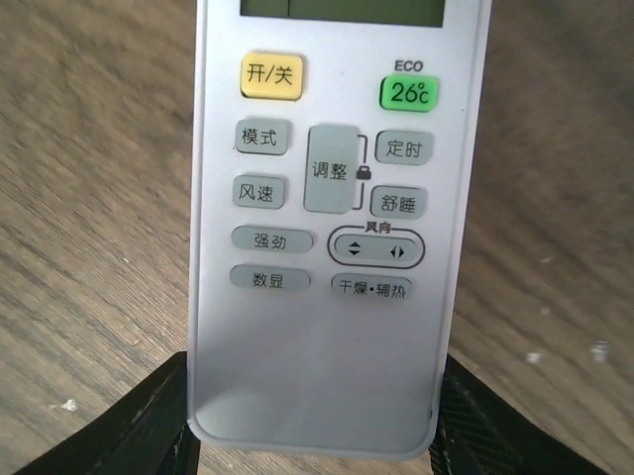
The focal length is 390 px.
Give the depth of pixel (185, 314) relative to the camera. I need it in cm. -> 13.3 centimetres
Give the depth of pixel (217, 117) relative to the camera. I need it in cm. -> 7.5 centimetres
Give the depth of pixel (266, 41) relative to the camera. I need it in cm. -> 7.2 centimetres
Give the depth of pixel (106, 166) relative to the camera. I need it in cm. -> 12.7 centimetres
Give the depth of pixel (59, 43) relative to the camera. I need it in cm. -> 12.2 centimetres
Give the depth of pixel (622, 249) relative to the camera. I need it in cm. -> 13.2 centimetres
